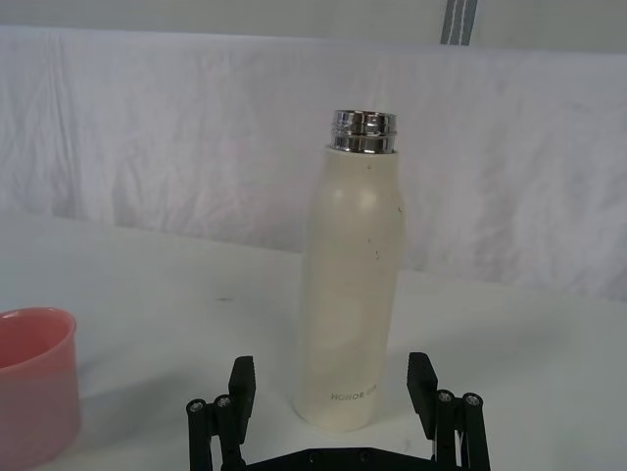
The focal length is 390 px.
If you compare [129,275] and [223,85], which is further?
[223,85]

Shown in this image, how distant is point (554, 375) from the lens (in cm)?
36.1

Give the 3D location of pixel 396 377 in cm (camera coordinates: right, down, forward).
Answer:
(7.2, 12.3, 34.9)

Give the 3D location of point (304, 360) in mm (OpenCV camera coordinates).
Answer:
(-9, 85, 277)

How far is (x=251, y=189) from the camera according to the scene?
642mm

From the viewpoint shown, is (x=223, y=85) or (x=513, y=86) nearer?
(x=513, y=86)

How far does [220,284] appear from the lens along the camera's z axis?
0.494 meters

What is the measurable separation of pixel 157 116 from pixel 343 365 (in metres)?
0.551

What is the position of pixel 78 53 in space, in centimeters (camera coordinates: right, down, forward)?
(-39.1, -31.0, 62.9)

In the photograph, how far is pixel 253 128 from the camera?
0.607m

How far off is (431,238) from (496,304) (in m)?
0.157

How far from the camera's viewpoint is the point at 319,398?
10.92 inches

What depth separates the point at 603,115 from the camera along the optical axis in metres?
0.504

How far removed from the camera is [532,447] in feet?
0.930

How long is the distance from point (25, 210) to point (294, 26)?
2.081 ft

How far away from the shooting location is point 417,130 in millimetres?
557

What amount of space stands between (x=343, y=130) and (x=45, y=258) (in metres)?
0.511

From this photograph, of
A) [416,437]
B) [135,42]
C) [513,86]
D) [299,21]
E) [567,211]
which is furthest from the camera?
[299,21]

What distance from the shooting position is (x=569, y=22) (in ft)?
2.157

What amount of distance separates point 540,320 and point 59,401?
0.477 m

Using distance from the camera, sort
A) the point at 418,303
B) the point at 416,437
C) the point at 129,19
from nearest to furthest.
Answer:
1. the point at 416,437
2. the point at 418,303
3. the point at 129,19

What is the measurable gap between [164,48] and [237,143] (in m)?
0.183

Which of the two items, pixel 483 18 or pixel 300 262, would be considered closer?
pixel 300 262
